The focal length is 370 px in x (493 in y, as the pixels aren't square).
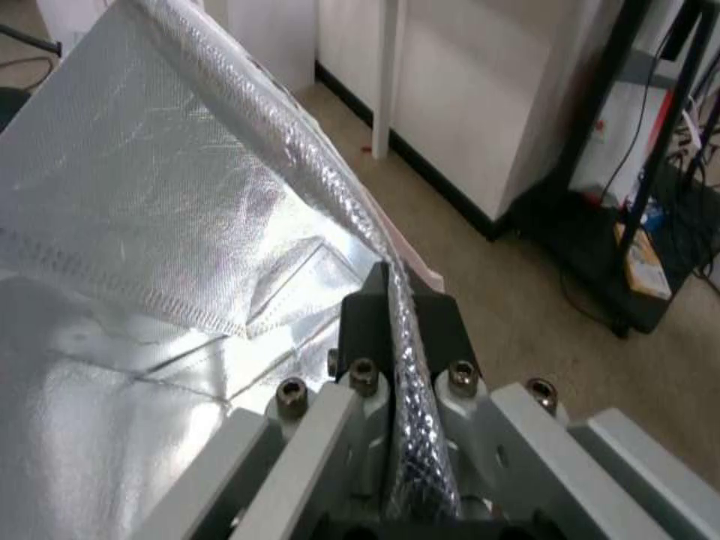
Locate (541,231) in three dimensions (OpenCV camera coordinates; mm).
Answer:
(503, -82, 1008)

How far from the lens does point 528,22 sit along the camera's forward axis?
799mm

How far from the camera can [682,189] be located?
1.14 meters

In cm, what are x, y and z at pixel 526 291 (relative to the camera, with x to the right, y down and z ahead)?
(44.9, 4.2, 98.3)

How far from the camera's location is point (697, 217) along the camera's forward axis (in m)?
1.10

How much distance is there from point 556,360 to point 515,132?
43.3 centimetres

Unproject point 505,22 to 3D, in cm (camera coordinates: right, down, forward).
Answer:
(33.8, -43.4, 83.9)

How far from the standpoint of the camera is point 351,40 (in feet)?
4.27

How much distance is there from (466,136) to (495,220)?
0.649ft

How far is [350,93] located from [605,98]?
33.56 inches

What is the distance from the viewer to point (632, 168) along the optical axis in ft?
3.08

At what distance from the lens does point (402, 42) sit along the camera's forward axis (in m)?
1.10

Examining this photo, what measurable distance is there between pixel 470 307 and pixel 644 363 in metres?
0.43

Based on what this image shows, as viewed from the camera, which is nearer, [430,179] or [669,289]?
[669,289]

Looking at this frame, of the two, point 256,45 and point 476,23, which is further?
point 256,45

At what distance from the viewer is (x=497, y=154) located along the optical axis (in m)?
0.97

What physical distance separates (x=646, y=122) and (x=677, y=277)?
326 millimetres

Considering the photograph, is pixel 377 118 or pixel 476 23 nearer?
pixel 476 23

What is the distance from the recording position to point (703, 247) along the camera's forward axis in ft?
3.42

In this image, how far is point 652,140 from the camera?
0.90m

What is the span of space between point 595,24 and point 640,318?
21.17 inches
